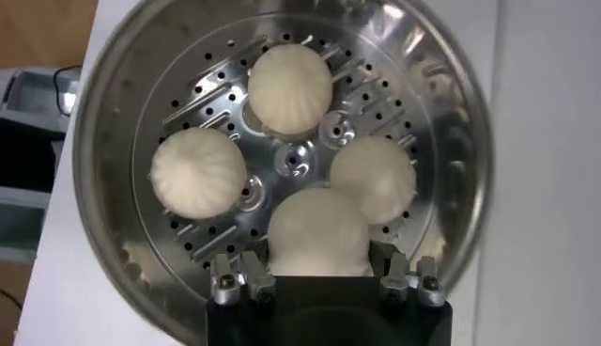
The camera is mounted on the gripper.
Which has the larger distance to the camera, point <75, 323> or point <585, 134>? point <585, 134>
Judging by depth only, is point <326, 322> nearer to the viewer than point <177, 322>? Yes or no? yes
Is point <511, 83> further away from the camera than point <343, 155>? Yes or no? yes
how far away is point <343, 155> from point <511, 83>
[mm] 367
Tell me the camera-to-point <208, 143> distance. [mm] 241
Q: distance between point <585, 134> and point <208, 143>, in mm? 550
